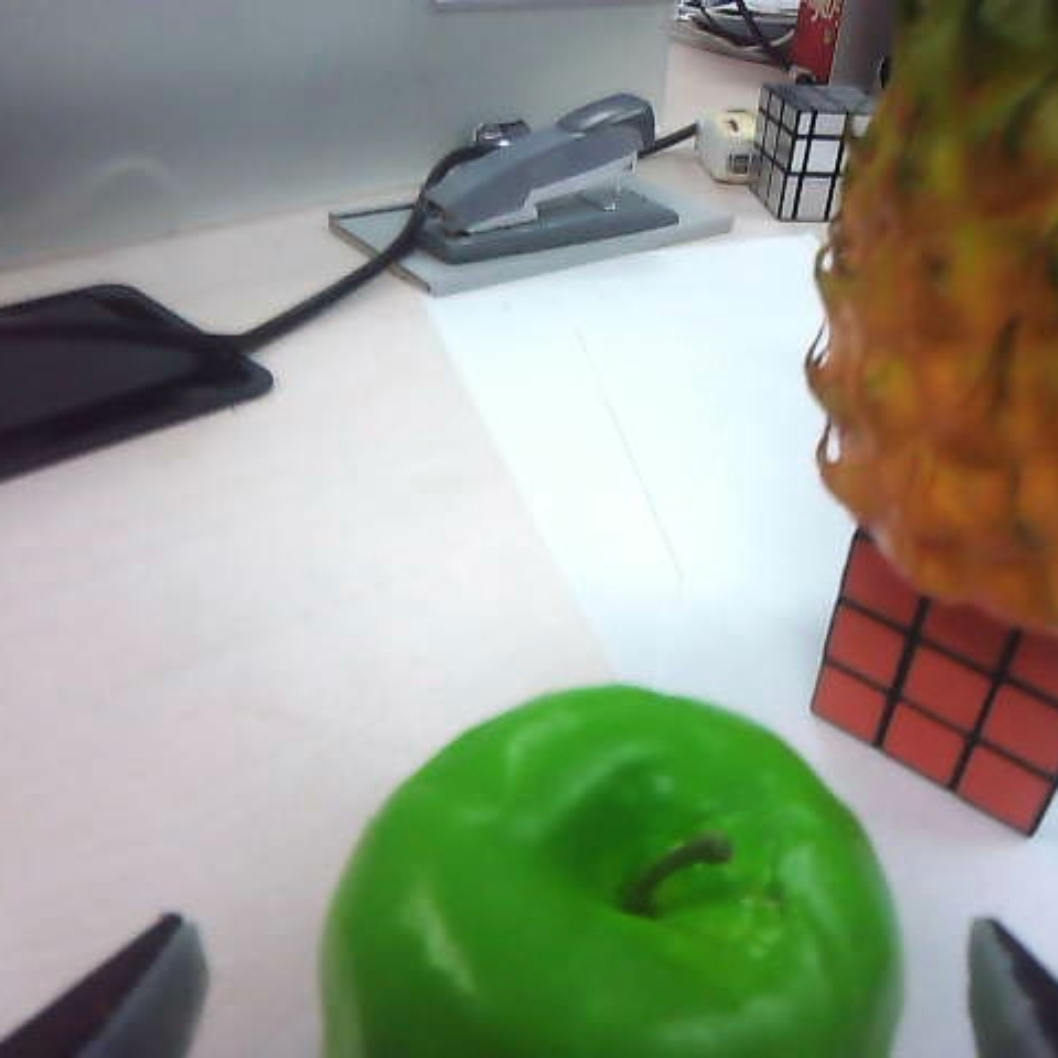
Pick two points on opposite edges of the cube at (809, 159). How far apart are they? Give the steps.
Real span ≈ 7.0 cm
Edge pixels: (803, 219), (817, 87)
Apparent span = √((817 − 803)² + (219 − 87)²) = 133 px
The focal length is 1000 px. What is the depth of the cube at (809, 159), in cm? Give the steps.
Depth = focal length × real span ÷ apparent span = 1000 × 7.0 ÷ 133 = 52.6 cm
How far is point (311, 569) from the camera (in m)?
0.27
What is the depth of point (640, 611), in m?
0.27
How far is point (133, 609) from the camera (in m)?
0.25
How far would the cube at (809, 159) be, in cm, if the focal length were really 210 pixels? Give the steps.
Depth = focal length × real span ÷ apparent span = 210 × 7.0 ÷ 133 = 11.1 cm
